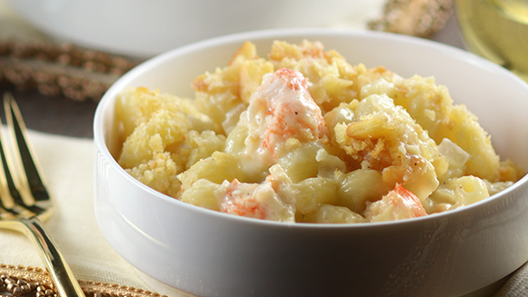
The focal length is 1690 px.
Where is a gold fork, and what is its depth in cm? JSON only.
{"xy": [24, 208], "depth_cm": 44.7}
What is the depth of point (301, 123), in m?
0.405
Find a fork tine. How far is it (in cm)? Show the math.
Location: (24, 150)
Edges: (5, 94), (42, 202)
Apparent span = √((42 − 5)² + (202 − 94)²) = 114 px
True span ≈ 3.1 cm
Distance = focal length × true span / apparent span = 1690 × 3.1 / 114 = 46.0 cm
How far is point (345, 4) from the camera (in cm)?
54.2
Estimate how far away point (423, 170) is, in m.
0.398
